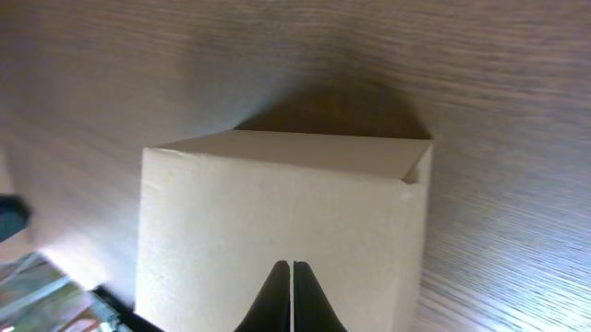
**What's farther from the viewpoint: point (x=332, y=48) or point (x=528, y=172)?**
point (x=332, y=48)

**How much distance lies between point (x=528, y=172) and point (x=231, y=219), point to point (cm)?**
~19.3 centimetres

**Which one is more in the foreground, point (x=278, y=153) or point (x=382, y=291)?**
point (x=382, y=291)

**which is deeper point (x=178, y=35) or point (x=231, y=219)**
point (x=178, y=35)

**Point (x=566, y=195) is how far from the camera (cm)?**
~18.5 centimetres

**distance from point (x=278, y=153) to point (x=178, y=35) (cm)?**
~21.0 centimetres

**Not the pixel distance, the real one: how far is point (x=332, y=48) from point (x=566, y=195) (cm)?**
~18.5 centimetres

